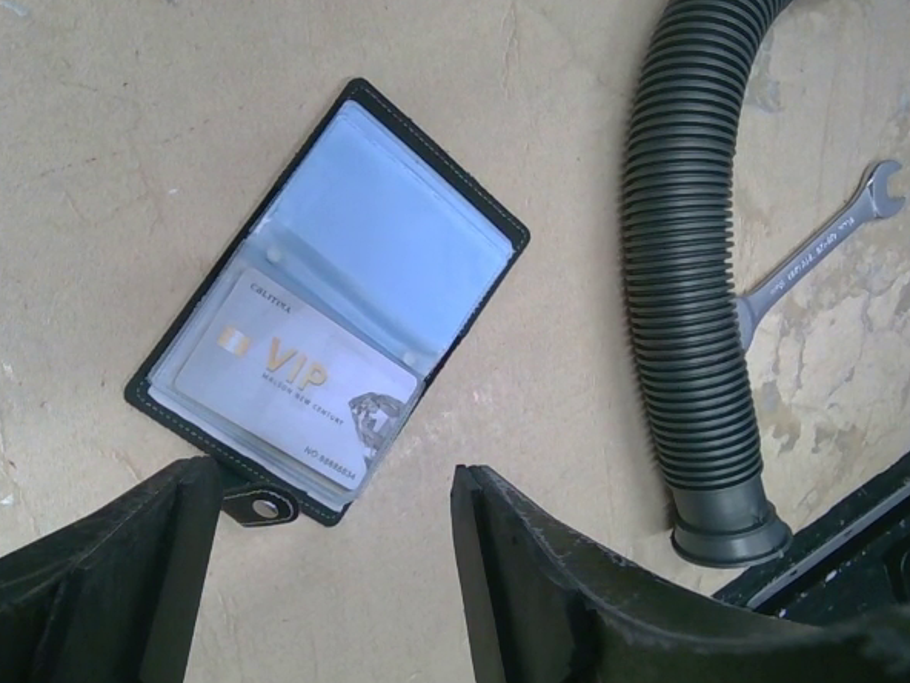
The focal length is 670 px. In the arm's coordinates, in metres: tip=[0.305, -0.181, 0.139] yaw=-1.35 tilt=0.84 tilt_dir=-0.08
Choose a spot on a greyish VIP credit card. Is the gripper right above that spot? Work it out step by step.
Greyish VIP credit card: at (283, 373)
Going straight down, the gripper lands at: (251, 413)
Error right in the image ≈ 0.013 m
Error up in the image ≈ 0.016 m
Image right, in the arm's axes = (cos(yaw), sin(yaw)) = (cos(-1.35), sin(-1.35)) = (0.219, -0.976)
Image up, in the arm's axes = (-sin(yaw), cos(yaw)) = (0.976, 0.219)
Move = error right * image right + error up * image up = 0.013 * (0.219, -0.976) + 0.016 * (0.976, 0.219) = (0.018, -0.009) m
Goal = tip + move = (0.305, -0.181) + (0.018, -0.009) = (0.323, -0.190) m
Length of the move = sqrt(0.018^2 + (-0.009)^2) = 0.02012 m
Lined up (within 0.02 m)? 0.02012 >= 0.02, so no
